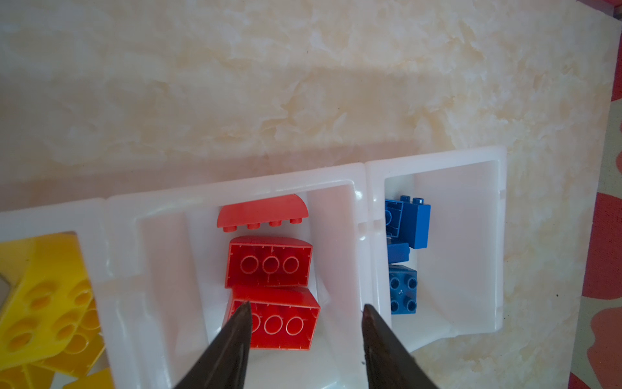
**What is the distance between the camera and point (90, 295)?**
12.2 centimetres

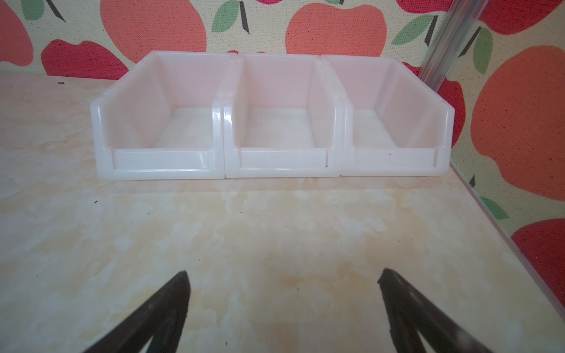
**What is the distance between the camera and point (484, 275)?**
17.4 centimetres

